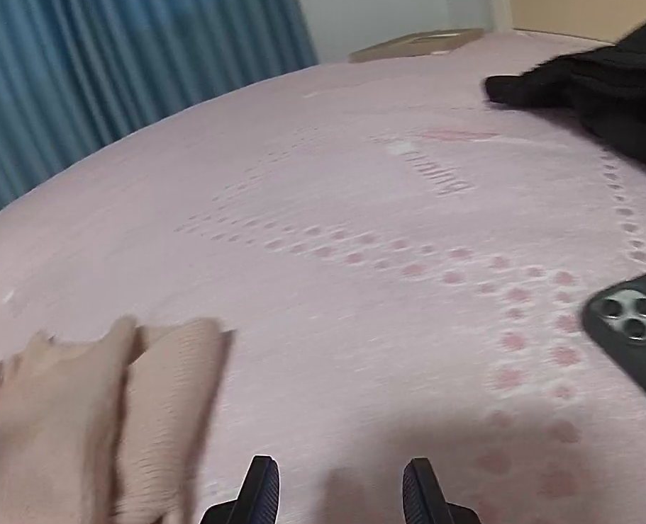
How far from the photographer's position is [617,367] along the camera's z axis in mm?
170

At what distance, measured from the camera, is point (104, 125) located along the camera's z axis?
6.208 feet

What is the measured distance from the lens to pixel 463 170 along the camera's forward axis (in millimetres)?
401

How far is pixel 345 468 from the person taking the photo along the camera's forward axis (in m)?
0.167

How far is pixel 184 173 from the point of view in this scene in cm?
65.7

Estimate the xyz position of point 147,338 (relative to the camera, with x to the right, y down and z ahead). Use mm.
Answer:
(-121, 49, 281)

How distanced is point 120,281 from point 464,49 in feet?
3.914

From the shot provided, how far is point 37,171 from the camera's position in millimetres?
1895

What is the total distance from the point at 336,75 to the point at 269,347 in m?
1.049

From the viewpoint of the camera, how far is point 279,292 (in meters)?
0.298

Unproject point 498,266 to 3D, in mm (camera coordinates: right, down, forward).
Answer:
(109, 0, 260)

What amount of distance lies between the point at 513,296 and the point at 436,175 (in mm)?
198

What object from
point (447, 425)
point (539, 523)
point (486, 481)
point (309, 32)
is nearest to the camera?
point (539, 523)

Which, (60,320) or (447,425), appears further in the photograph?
(60,320)

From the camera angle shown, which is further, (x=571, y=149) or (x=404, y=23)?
(x=404, y=23)

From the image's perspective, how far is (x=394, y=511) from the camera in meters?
0.144

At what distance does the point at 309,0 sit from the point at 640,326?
85.99 inches

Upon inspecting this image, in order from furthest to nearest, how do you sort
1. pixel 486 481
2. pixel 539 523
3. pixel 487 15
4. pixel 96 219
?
pixel 487 15 > pixel 96 219 > pixel 486 481 > pixel 539 523

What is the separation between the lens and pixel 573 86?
16.19 inches

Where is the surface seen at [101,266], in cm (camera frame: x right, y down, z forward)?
(-24.8, -0.5, 44.9)

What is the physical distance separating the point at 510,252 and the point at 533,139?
0.247 metres

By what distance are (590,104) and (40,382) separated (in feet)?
1.876

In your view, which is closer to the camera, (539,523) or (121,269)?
(539,523)
